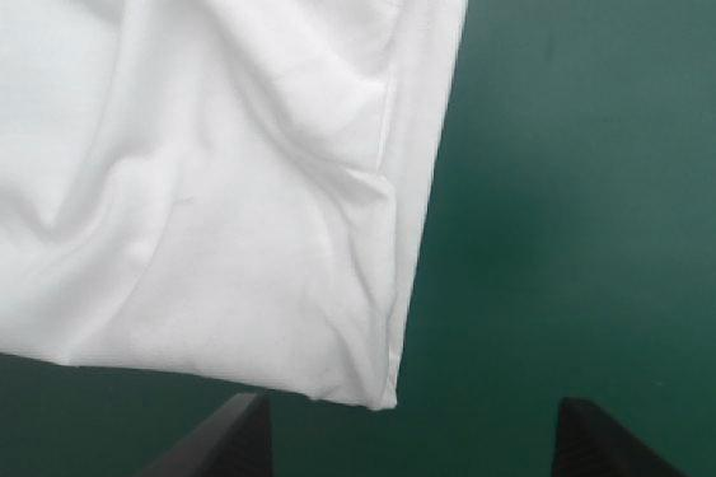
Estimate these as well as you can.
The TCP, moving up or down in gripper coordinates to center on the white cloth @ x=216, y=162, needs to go 0.041 metres up.
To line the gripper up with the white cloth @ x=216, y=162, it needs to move 0.055 metres to the left.
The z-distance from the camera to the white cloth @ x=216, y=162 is 0.178 metres.
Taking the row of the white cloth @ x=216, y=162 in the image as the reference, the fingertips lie below it.
